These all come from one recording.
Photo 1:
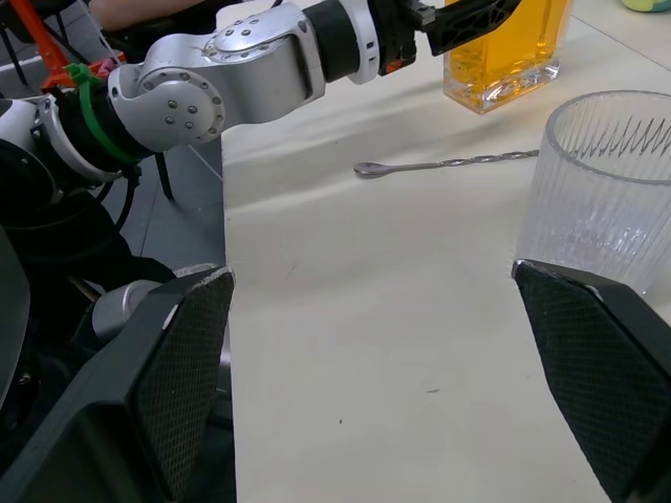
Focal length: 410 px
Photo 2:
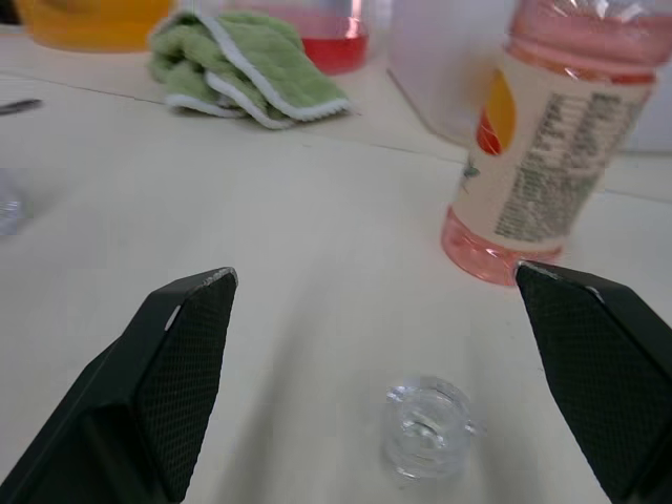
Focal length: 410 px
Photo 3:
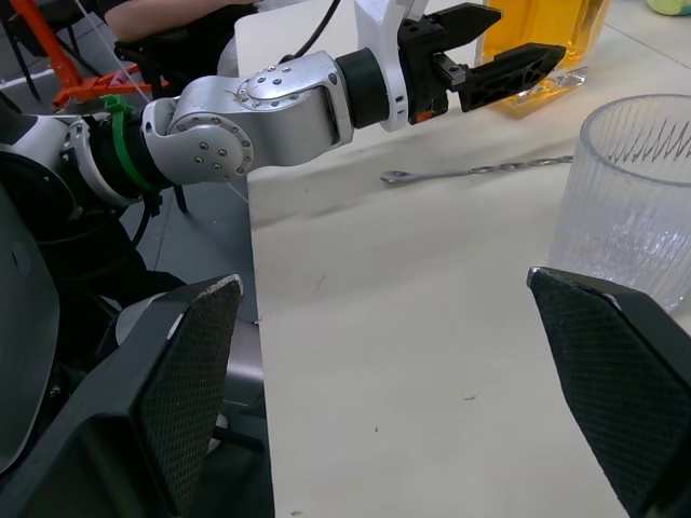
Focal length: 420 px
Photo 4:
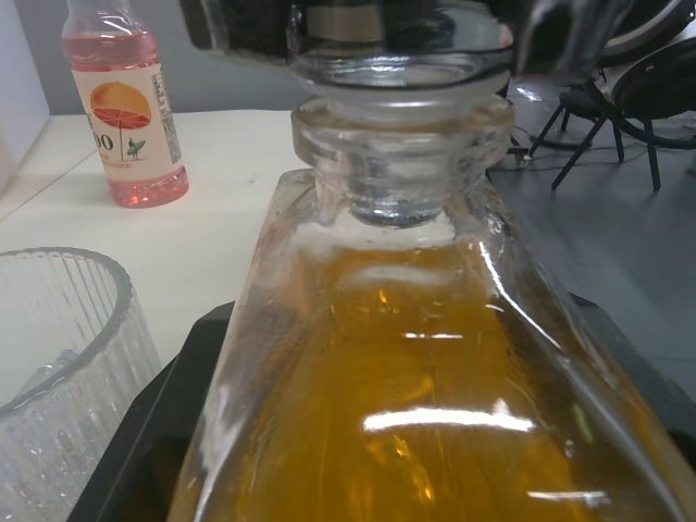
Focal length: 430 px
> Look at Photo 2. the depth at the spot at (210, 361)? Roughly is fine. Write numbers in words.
Eight centimetres.
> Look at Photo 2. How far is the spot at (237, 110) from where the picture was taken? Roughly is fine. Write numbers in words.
Thirty-three centimetres.
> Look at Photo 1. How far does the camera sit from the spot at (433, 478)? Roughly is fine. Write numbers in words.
Seventeen centimetres.
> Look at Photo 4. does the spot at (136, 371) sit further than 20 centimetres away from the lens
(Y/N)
N.
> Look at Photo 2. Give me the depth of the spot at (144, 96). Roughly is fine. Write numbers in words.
Thirty-six centimetres.
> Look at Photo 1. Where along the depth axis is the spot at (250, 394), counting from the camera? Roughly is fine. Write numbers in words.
Twenty-one centimetres.
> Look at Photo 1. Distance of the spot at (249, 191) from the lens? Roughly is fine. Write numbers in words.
Thirty-two centimetres.
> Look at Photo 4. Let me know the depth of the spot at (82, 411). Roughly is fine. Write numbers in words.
Nine centimetres.
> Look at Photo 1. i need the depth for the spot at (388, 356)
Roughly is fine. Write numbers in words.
Twenty-two centimetres.
